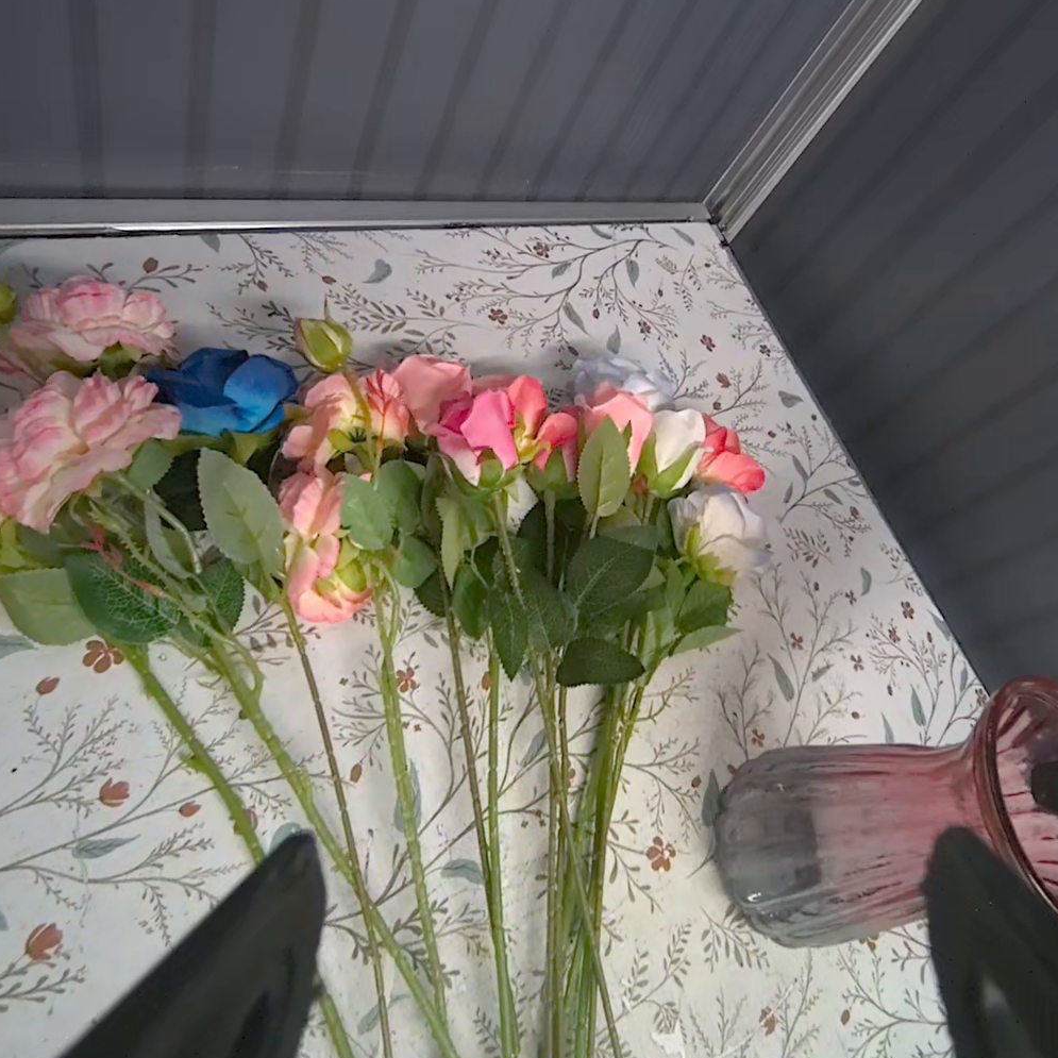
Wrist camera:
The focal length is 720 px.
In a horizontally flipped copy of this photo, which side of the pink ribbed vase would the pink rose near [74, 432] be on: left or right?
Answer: right
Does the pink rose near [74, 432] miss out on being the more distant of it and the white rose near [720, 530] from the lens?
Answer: yes
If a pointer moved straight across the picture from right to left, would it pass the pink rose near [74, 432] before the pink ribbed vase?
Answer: no
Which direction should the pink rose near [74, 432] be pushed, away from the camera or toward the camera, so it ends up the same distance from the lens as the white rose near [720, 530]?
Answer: away from the camera
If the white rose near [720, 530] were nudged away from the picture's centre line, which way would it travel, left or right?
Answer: right
